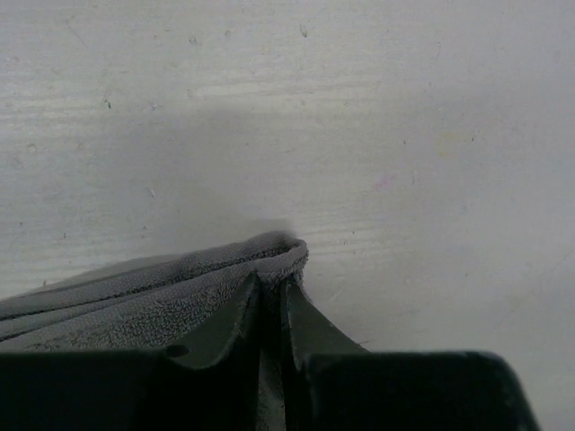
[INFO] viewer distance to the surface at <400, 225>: 6.7 inches
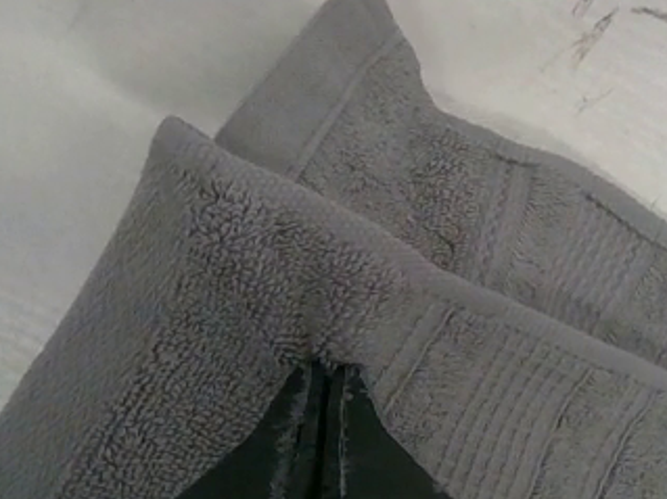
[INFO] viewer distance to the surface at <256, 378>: 6.2 inches
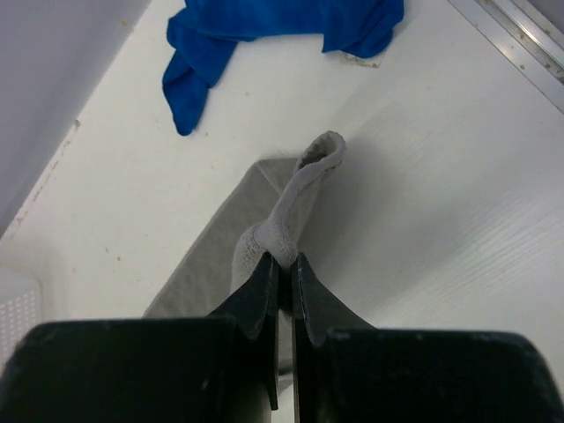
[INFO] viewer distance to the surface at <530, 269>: 13.0 inches
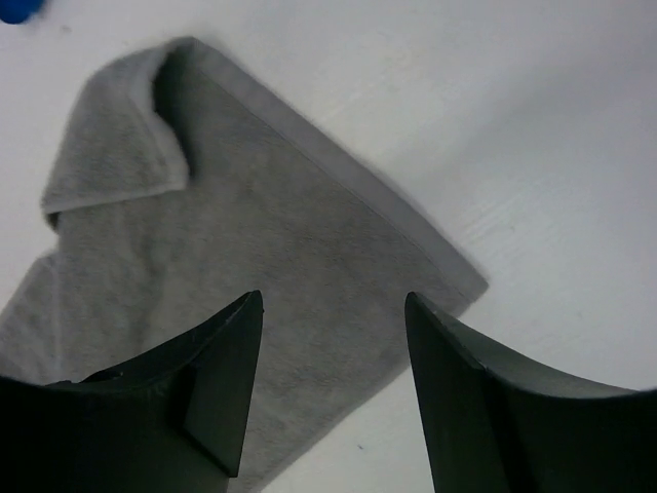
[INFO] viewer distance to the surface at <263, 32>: 9.1 inches
